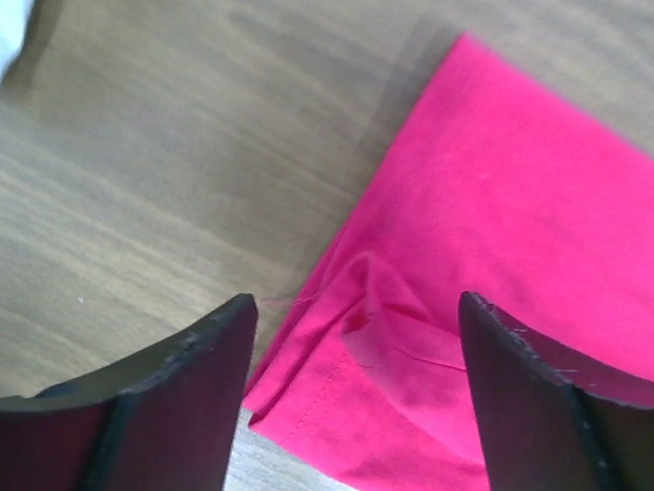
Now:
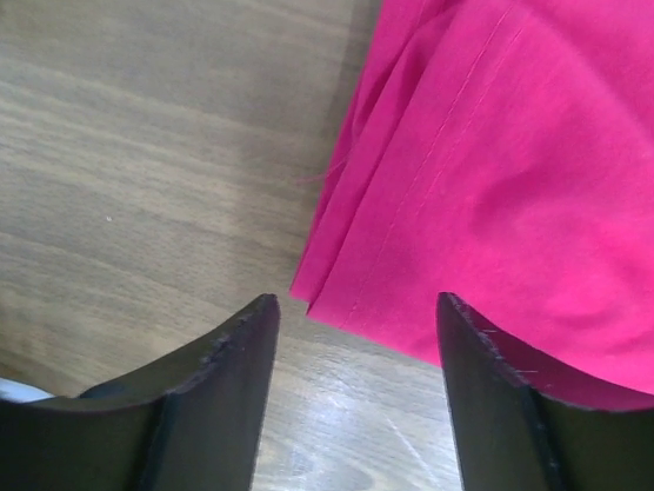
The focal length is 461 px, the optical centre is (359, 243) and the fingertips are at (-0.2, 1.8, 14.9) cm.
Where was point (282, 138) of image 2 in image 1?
[262, 264]
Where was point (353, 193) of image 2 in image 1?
[312, 333]
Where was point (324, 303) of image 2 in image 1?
[268, 423]
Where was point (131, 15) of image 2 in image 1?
[149, 132]
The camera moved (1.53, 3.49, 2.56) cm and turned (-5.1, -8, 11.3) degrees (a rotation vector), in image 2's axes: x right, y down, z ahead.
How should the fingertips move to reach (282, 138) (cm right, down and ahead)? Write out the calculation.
In image 1: (262, 264)
Lens distortion: small
With the camera's turn undone = (262, 264) rotated by (5.1, 8, -11.3) degrees = (329, 235)
Shift in y = 235 - 138 = 97 px
Pixels from centre = 235 - 243 = -8 px
Depth = (focal length × move down - pixels from centre × move ahead) / shift = (461 × 3.49 - (-8) × 2.56) / 97 = (1608.89 - (-20.48)) / 97 = 1629.37 / 97 = 16.8 cm
Right of the camera = (x - centre x) × depth / focal length = (282 - 359) × 16.8 / 461 = -2.8 cm
Down from the camera = (y - centre y) × depth / focal length = (138 - 243) × 16.8 / 461 = -3.8 cm
Offset = (right, down, depth) - fingertips = (-2.8, -3.8, 16.8) - (-0.2, 1.8, 14.9) = (-2.6, -5.6, 1.9) cm
Between the fingers? no
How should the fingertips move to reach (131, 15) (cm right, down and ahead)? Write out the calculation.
In image 1: (149, 132)
Lens distortion: small
With the camera's turn undone = (149, 132) rotated by (5.1, 8, -11.3) degrees = (198, 131)
Shift in y = 131 - 15 = 116 px
Pixels from centre = 131 - 243 = -112 px
Depth = (focal length × move down - pixels from centre × move ahead) / shift = (461 × 3.49 - (-112) × 2.56) / 116 = (1608.89 - (-286.72)) / 116 = 1895.61 / 116 = 16.3 cm
Right of the camera = (x - centre x) × depth / focal length = (131 - 359) × 16.3 / 461 = -8.1 cm
Down from the camera = (y - centre y) × depth / focal length = (15 - 243) × 16.3 / 461 = -8.1 cm
Offset = (right, down, depth) - fingertips = (-8.1, -8.1, 16.3) - (-0.2, 1.8, 14.9) = (-7.9, -9.9, 1.4) cm
Between the fingers? no
